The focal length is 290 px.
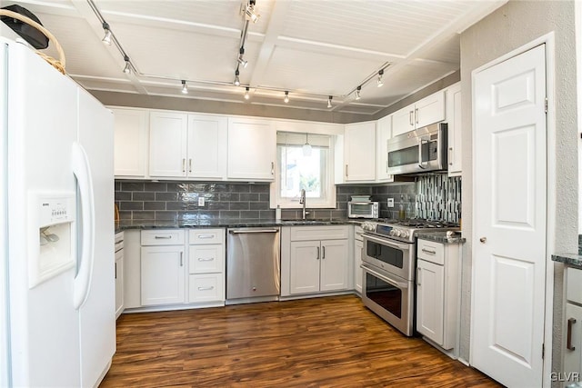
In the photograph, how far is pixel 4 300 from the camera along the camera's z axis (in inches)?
40.0

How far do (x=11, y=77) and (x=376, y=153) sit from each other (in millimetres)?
3439

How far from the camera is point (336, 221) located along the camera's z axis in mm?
3658

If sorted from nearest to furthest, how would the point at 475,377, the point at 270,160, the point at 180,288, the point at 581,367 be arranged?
the point at 581,367, the point at 475,377, the point at 180,288, the point at 270,160

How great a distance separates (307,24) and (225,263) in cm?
245

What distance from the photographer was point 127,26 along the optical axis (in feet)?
7.11

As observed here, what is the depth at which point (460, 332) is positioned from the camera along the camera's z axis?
2211mm

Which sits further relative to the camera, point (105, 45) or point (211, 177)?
point (211, 177)

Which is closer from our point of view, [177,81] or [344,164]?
[177,81]

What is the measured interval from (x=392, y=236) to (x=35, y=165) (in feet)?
8.41

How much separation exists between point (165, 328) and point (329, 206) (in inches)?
99.2

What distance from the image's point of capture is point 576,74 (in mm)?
1525

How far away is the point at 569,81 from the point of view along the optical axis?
1551 millimetres

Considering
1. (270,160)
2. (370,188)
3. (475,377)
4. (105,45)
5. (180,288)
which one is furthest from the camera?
(370,188)

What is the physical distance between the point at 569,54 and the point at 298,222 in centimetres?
265

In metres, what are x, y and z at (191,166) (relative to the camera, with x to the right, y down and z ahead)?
(-1.18, -0.32, 3.47)

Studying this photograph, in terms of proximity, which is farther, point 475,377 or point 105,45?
point 105,45

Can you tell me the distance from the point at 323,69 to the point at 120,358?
9.89ft

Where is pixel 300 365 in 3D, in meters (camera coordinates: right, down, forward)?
(0.07, 1.23, 2.11)

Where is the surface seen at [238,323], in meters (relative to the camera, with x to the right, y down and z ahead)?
(-0.50, 1.25, 2.81)

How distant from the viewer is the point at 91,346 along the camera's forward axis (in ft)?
5.33

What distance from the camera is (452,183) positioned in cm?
296

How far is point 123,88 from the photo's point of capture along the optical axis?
3.46 meters
